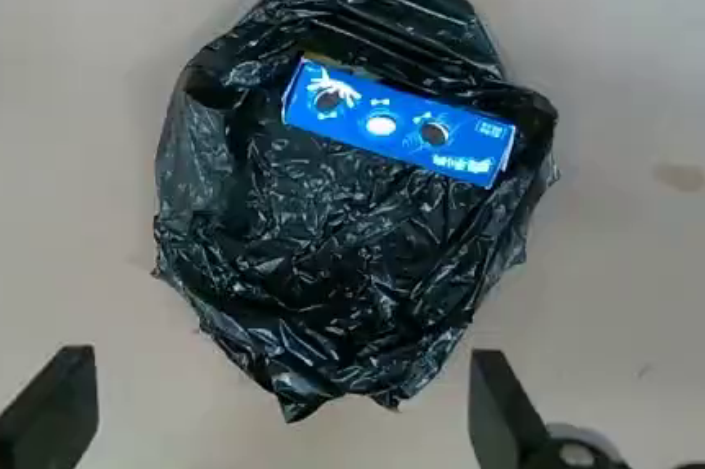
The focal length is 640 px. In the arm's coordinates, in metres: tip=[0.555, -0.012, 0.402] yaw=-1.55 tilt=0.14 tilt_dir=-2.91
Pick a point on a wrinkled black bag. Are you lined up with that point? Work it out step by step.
Wrinkled black bag: pixel (337, 265)
Spot straight below the gripper: (304, 104)
Offset right in the picture ≈ 0.028 m
Offset up in the picture ≈ -0.162 m
Picture right, in the arm's axes = (cos(yaw), sin(yaw)) = (cos(-1.55), sin(-1.55)) = (0.021, -1.000)
Picture up, in the arm's axes = (-sin(yaw), cos(yaw)) = (1.000, 0.021)
Move = offset right × picture right + offset up × picture up = 0.028 × (0.021, -1.000) + (-0.162) × (1.000, 0.021) = (-0.161, -0.031) m
Goal = tip + move = (0.555, -0.012) + (-0.161, -0.031) = (0.394, -0.043) m
Length of the move = √((-0.161)² + (-0.031)²) = 0.164 m
Lined up (within 0.02 m)? 0.164 ≥ 0.02, so no
